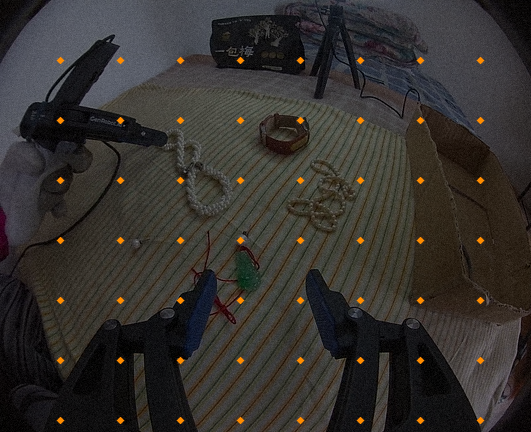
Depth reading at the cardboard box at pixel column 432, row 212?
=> 0.122 meters
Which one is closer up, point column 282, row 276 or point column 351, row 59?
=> point column 282, row 276
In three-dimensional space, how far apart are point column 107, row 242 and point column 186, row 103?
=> 0.259 meters
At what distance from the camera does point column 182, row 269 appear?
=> 0.145 meters
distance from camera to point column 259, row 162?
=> 0.200 meters
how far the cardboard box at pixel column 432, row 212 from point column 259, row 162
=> 0.168 meters
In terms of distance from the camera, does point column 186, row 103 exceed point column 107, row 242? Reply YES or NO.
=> YES
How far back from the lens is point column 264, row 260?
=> 0.148 meters
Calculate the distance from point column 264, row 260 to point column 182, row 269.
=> 0.064 meters
